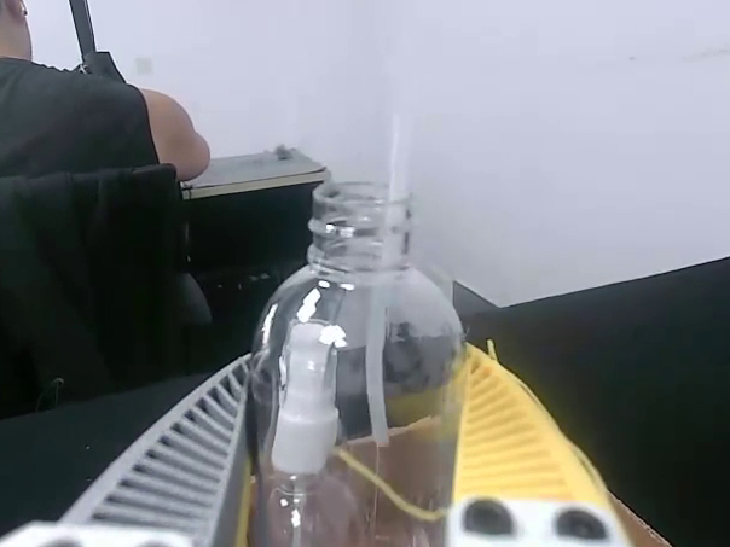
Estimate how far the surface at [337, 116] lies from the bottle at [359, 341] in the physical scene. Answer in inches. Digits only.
66.2
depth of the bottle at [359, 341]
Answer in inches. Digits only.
3.9
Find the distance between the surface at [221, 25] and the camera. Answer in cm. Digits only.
157.0
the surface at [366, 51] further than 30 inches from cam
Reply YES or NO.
YES
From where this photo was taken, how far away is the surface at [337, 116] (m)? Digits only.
1.703
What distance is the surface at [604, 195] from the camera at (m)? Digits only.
0.989
